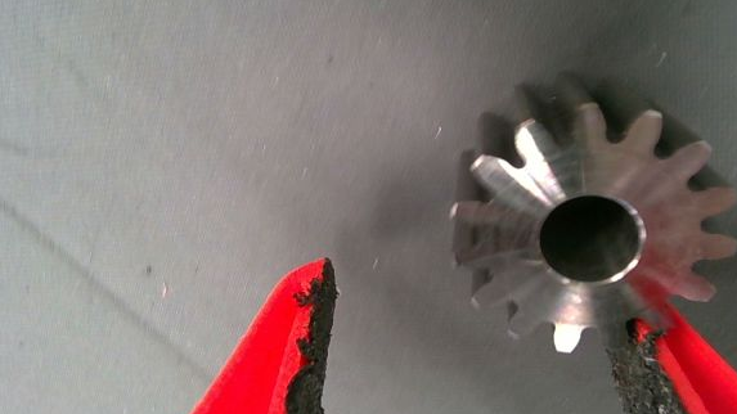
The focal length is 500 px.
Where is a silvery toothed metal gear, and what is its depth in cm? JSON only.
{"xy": [582, 237], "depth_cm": 8.1}
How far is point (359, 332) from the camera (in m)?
0.121
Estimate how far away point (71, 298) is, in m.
0.127
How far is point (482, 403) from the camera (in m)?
0.125
